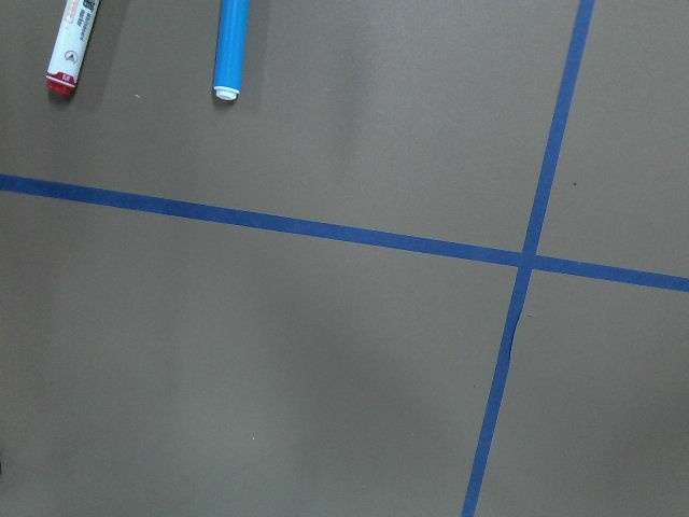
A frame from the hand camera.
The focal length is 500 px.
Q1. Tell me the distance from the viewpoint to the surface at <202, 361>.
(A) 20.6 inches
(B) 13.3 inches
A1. B

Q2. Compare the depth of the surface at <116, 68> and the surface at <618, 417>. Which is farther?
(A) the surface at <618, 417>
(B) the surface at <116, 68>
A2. A

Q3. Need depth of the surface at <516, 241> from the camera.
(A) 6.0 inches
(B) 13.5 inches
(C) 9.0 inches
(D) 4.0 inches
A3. B

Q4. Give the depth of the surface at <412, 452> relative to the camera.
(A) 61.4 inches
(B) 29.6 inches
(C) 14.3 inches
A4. C

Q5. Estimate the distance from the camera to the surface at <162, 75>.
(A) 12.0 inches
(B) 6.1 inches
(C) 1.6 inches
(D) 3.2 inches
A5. A

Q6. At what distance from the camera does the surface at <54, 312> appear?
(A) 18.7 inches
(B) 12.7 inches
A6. B

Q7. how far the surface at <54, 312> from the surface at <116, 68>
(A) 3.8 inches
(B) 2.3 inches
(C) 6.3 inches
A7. C

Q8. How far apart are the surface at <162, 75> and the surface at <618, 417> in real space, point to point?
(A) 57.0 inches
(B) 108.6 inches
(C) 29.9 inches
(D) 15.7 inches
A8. D

